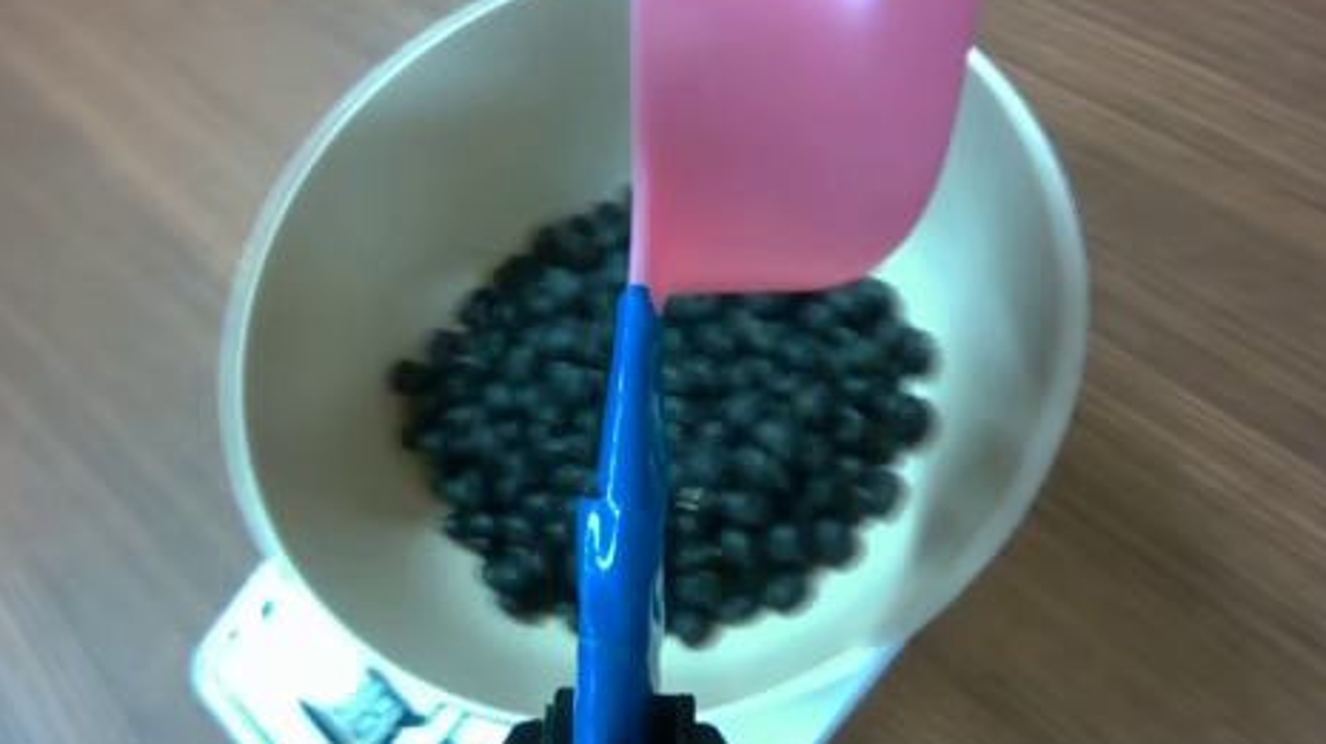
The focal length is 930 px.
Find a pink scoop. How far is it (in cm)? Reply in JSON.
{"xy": [805, 12], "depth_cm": 10.2}
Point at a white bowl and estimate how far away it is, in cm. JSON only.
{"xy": [469, 146], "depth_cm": 23.4}
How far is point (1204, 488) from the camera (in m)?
0.234
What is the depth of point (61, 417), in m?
0.342
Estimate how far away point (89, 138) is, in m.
0.389
